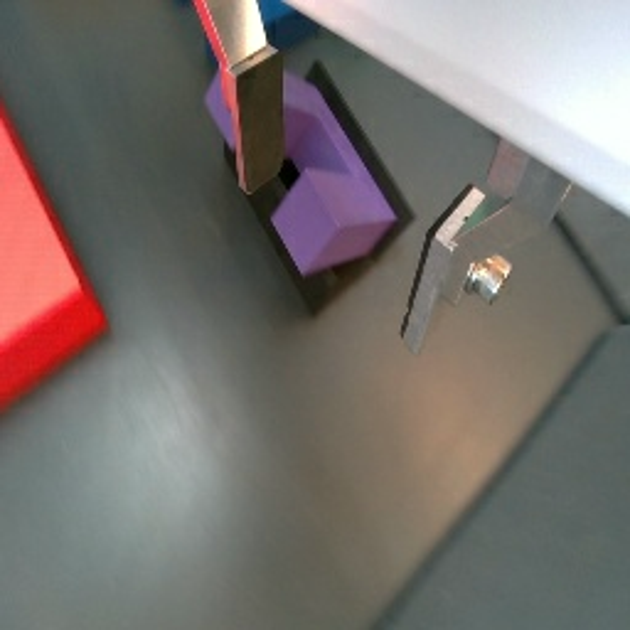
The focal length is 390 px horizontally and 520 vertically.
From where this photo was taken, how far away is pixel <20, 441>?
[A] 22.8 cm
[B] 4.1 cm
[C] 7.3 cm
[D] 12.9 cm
A
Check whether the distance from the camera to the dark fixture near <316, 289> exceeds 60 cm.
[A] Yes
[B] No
B
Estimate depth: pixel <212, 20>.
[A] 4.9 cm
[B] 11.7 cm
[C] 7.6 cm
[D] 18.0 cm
B
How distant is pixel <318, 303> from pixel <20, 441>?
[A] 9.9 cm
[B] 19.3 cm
B
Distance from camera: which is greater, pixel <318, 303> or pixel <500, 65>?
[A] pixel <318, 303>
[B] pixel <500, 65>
A
